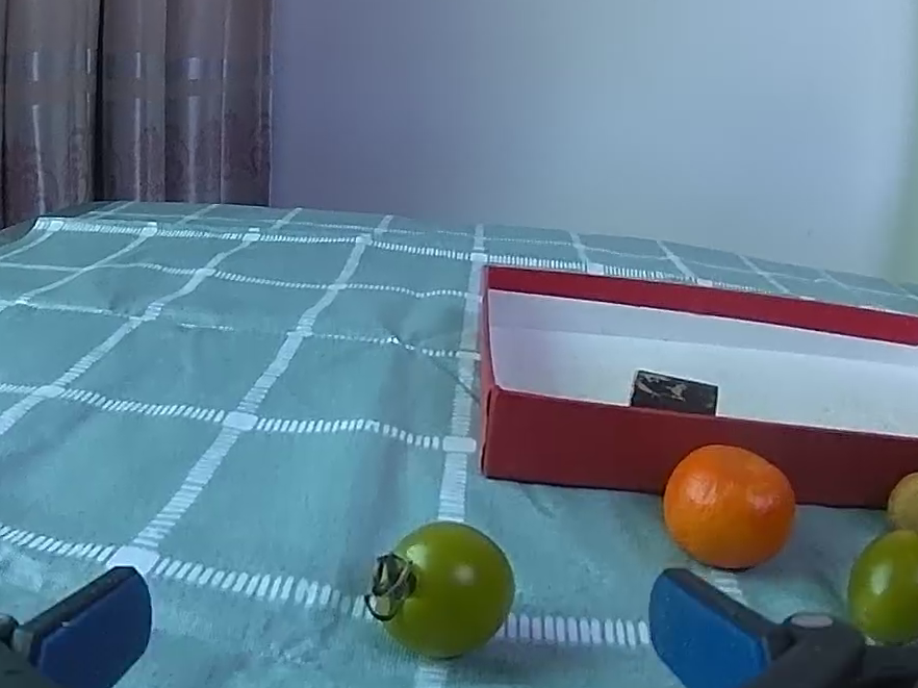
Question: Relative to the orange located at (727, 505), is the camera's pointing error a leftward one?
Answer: Yes

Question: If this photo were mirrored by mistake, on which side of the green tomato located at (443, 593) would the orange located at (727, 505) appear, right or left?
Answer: Left

